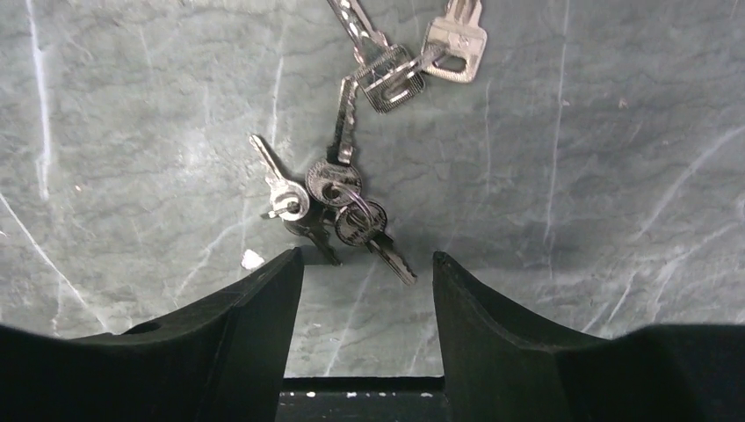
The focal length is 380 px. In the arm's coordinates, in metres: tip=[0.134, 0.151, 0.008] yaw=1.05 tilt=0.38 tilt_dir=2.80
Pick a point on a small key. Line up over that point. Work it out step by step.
Small key: at (456, 32)
Spot straight below the gripper: (365, 252)
Gap right in the picture ~ 0.028 m
Gap up in the picture ~ 0.080 m
Picture right, in the arm's axes = (cos(yaw), sin(yaw)) = (cos(1.05), sin(1.05)) = (0.498, 0.867)
Picture up, in the arm's axes = (-sin(yaw), cos(yaw)) = (-0.867, 0.498)
Move = gap right * picture right + gap up * picture up = 0.028 * (0.498, 0.867) + 0.080 * (-0.867, 0.498) = (-0.055, 0.064) m
New position = tip + move = (0.134, 0.151) + (-0.055, 0.064) = (0.079, 0.215) m
Distance to move = sqrt((-0.055)**2 + 0.064**2) = 0.084 m
Already lined up (within 0.02 m)? 0.084 >= 0.02, so no
